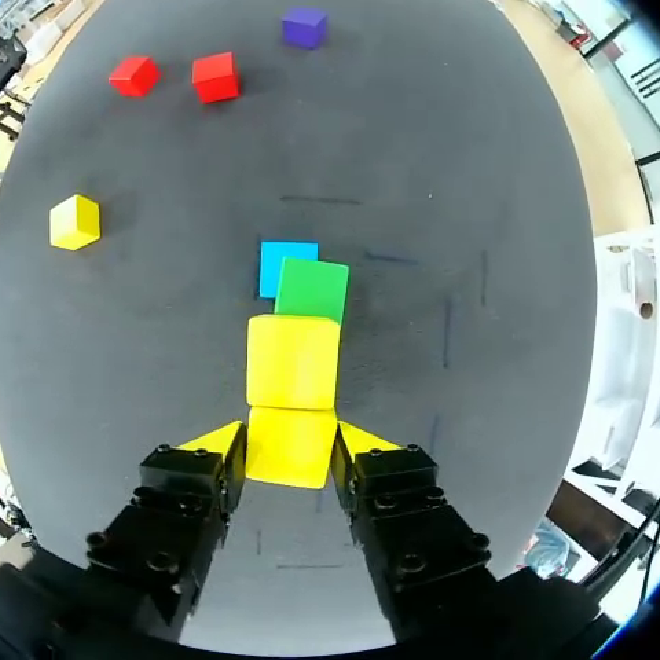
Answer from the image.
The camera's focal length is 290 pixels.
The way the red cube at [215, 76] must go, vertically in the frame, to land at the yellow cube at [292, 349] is down.
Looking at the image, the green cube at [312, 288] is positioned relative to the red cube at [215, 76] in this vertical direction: down.
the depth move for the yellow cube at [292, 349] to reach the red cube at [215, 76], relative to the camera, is farther
